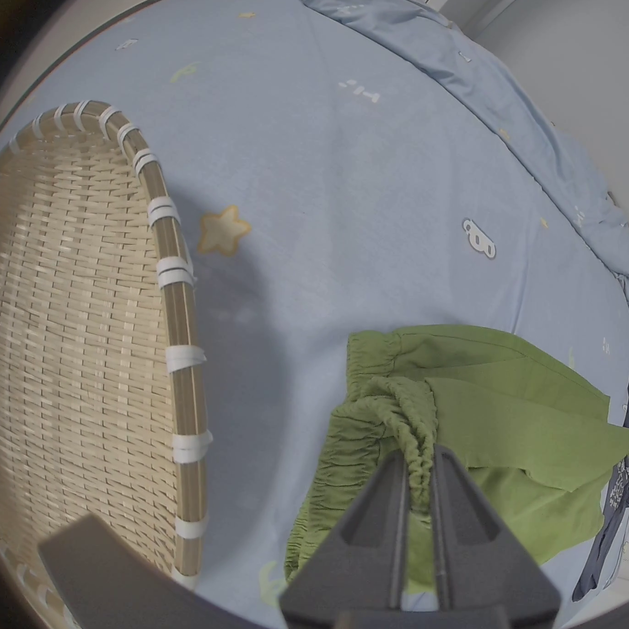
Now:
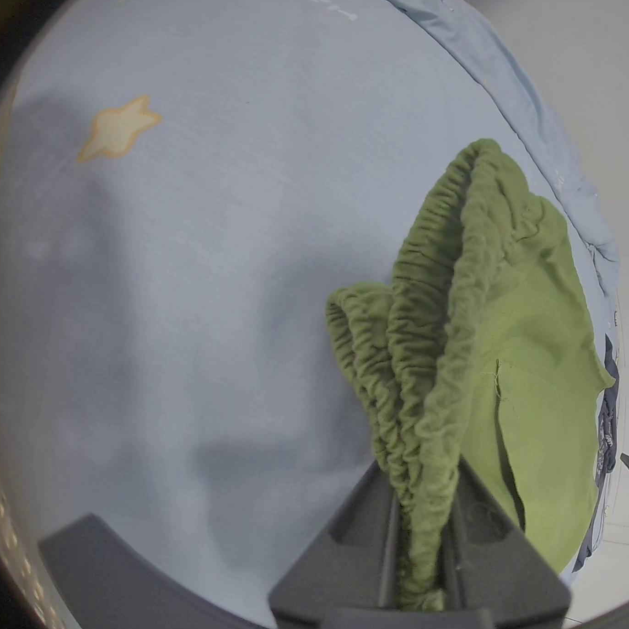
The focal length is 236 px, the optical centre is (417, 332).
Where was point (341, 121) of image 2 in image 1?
[364, 217]
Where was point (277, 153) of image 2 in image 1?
[323, 250]
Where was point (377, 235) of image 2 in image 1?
[385, 299]
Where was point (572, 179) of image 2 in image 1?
[593, 213]
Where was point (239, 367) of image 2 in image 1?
[302, 374]
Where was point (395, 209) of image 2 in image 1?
[400, 279]
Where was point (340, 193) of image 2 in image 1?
[362, 274]
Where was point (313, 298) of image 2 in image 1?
[344, 340]
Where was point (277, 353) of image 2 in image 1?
[323, 369]
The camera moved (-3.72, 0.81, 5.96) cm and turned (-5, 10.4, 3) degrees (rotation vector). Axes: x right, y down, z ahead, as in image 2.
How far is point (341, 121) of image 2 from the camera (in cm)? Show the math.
Match in image 1: (364, 217)
Lens distortion: too large to triangulate
Depth by eye ≈ 9.5 cm
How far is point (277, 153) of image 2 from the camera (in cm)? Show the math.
Match in image 1: (323, 250)
Lens distortion: too large to triangulate
Depth by eye ≈ 7.4 cm
